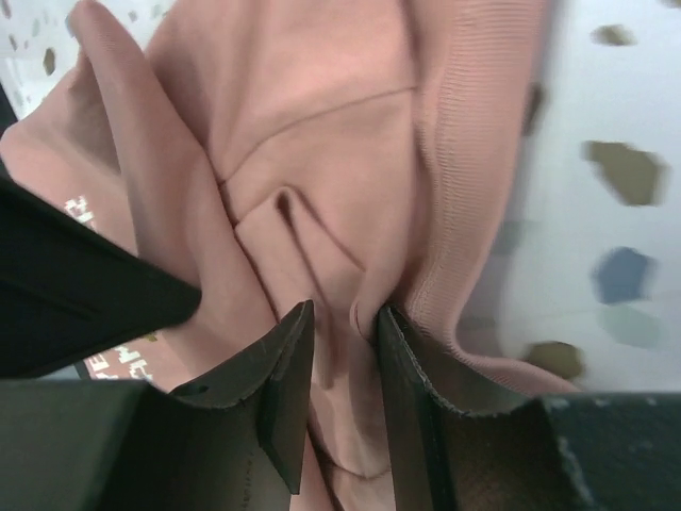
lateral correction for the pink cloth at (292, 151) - Left
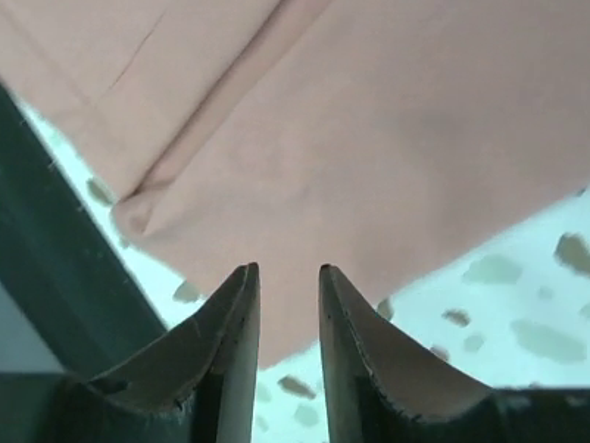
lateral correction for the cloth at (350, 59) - Right
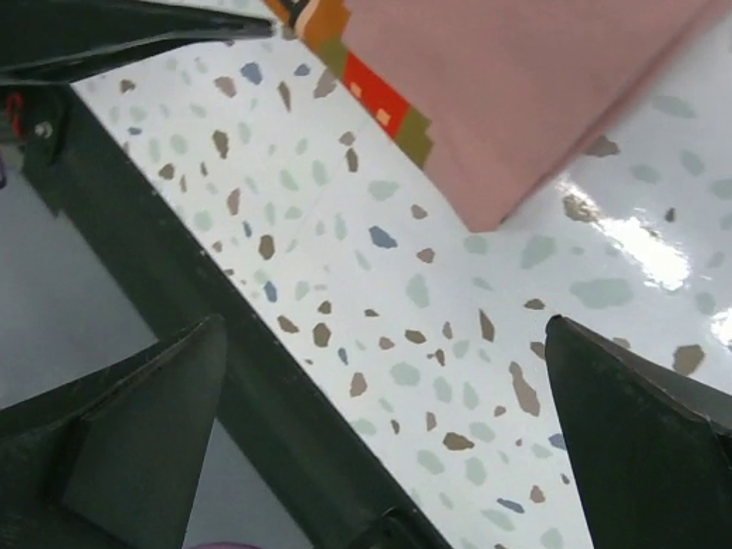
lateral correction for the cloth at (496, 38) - Right
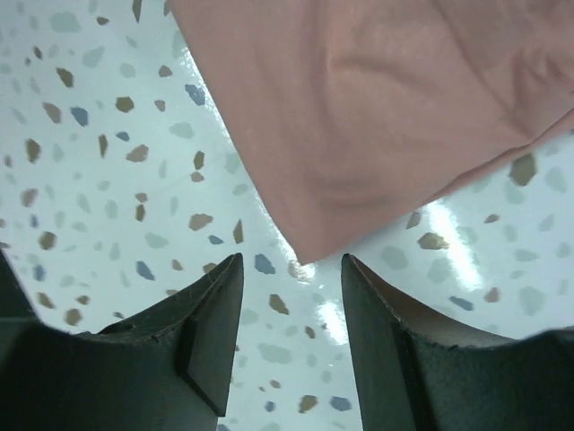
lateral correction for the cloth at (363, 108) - Right
